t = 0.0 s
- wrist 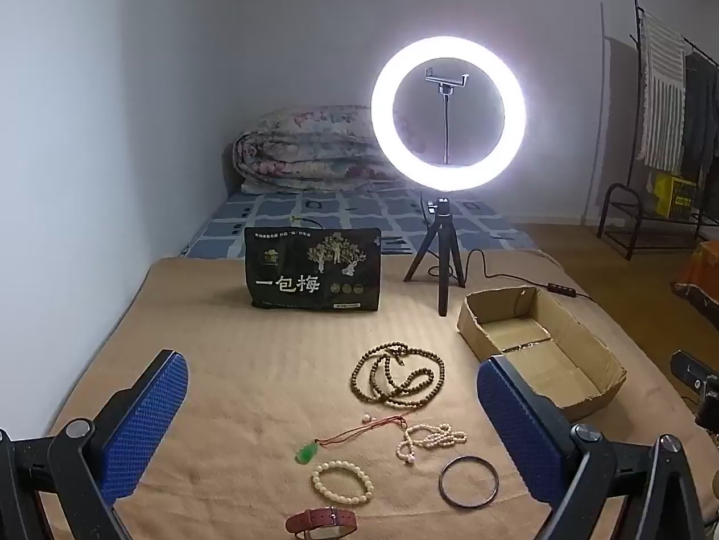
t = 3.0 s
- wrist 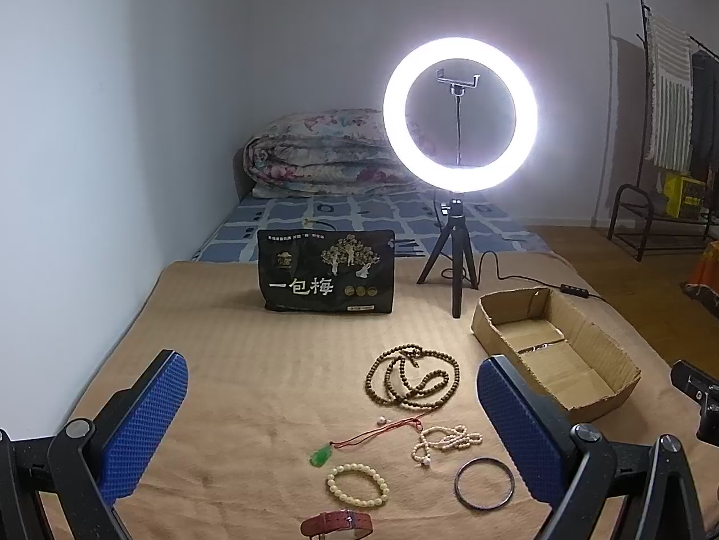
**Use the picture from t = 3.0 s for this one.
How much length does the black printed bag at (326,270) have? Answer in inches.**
It's about 9.1 inches long.

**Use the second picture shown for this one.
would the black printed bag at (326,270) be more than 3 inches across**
Yes

